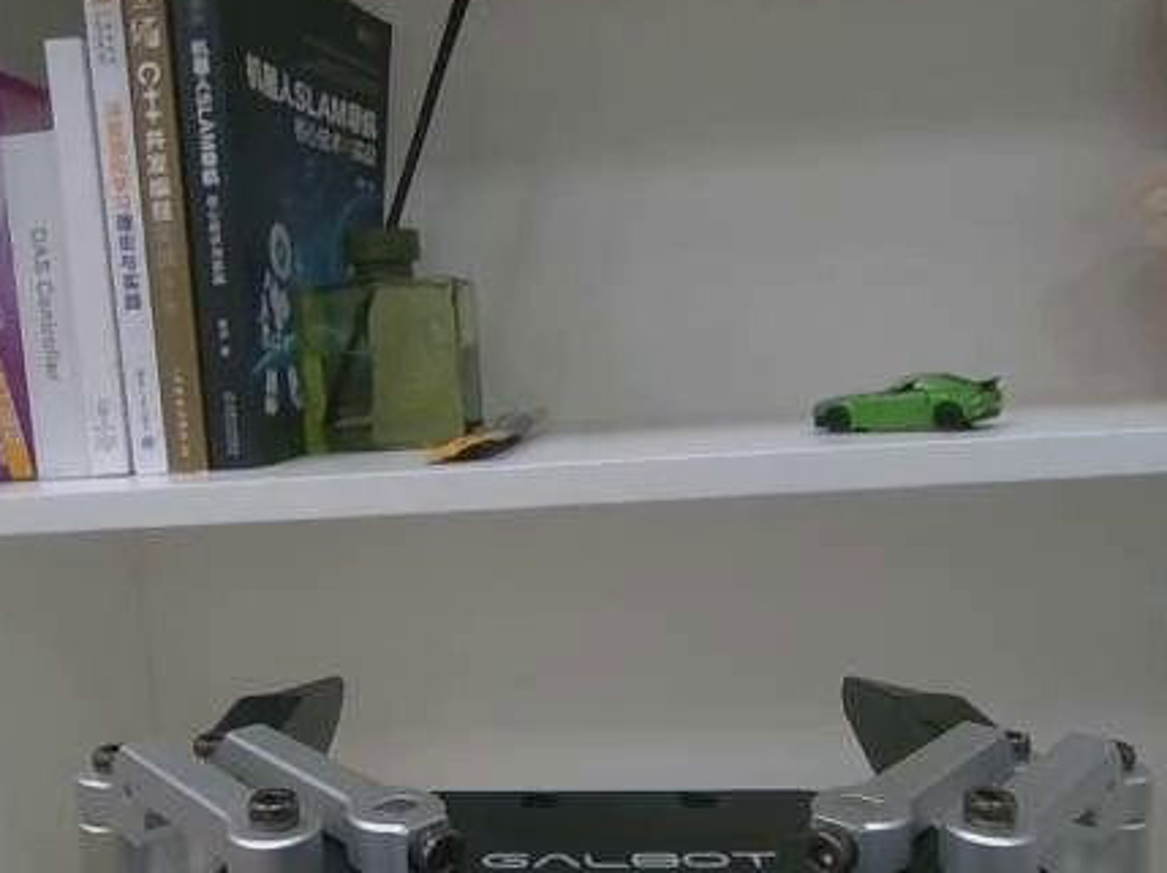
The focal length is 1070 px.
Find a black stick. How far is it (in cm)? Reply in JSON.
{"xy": [431, 99], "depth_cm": 57.1}
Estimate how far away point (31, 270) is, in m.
0.522
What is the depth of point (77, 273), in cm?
51.5
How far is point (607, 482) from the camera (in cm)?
44.6
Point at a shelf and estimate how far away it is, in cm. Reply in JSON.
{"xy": [564, 466], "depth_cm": 44.7}
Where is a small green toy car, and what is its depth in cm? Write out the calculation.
Pixel: (912, 403)
Opposite edges: (814, 406), (1002, 400)
Apparent span = √((1002 − 814)² + (406 − 400)²) = 188 px
Real span ≈ 8.1 cm
Distance = focal length × real span / apparent span = 1070 × 8.1 / 188 = 46.1 cm
